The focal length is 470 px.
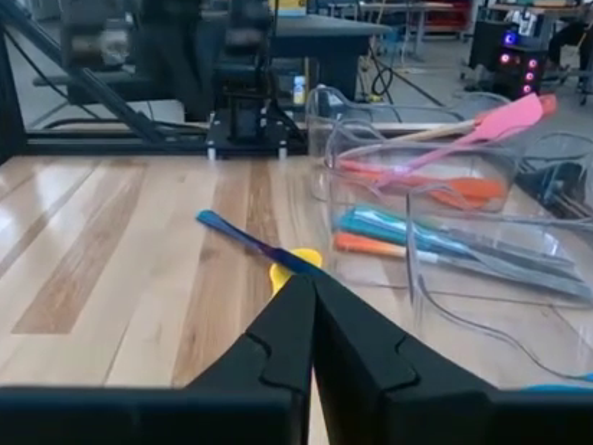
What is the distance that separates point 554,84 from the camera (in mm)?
4929

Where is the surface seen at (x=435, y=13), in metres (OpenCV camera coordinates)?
(1.615, -2.439, 5.521)

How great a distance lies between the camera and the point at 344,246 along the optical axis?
0.477 m

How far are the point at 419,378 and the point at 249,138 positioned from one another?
2.204 feet

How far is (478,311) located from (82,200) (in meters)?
0.453

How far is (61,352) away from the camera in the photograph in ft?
1.098

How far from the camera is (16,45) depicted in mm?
630

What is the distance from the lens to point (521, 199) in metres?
0.596

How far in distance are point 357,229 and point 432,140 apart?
0.177 metres

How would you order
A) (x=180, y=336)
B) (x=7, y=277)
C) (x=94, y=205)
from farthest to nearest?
1. (x=94, y=205)
2. (x=7, y=277)
3. (x=180, y=336)

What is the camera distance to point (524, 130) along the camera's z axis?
1.674 feet

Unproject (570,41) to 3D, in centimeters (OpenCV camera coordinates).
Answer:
(266.5, -176.9, 467.9)

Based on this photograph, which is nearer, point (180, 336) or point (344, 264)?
point (180, 336)

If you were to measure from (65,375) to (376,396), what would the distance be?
0.316 metres

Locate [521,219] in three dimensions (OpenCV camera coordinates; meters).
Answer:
(0.254, -0.004, 0.546)

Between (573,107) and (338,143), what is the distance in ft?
14.990

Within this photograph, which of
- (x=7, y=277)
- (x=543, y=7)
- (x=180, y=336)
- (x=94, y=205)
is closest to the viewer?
(x=180, y=336)

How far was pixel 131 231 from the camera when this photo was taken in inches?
19.58

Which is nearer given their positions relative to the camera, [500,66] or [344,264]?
[344,264]

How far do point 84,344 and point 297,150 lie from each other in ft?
1.497

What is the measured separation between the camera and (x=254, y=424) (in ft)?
0.113

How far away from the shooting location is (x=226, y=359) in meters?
0.066

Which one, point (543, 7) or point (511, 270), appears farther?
point (543, 7)
